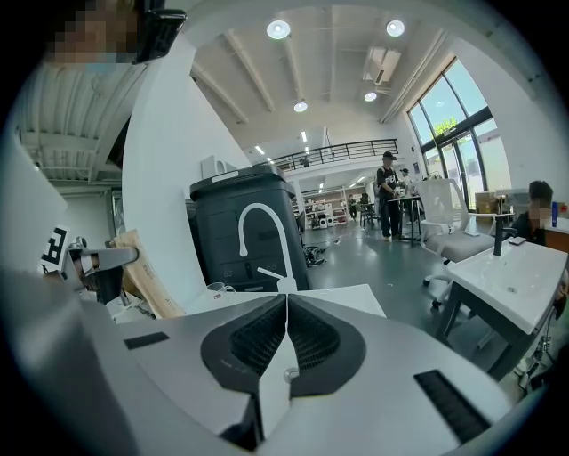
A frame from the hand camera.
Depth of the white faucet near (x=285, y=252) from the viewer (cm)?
~36.5 cm.
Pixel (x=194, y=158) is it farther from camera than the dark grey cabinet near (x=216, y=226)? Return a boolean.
True
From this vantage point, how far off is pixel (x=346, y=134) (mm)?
~4654 mm.
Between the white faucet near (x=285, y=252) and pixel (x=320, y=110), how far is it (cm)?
~648.7 cm.
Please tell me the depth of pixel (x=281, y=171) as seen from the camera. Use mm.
~642 mm.
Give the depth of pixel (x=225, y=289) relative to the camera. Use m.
~0.448 m.
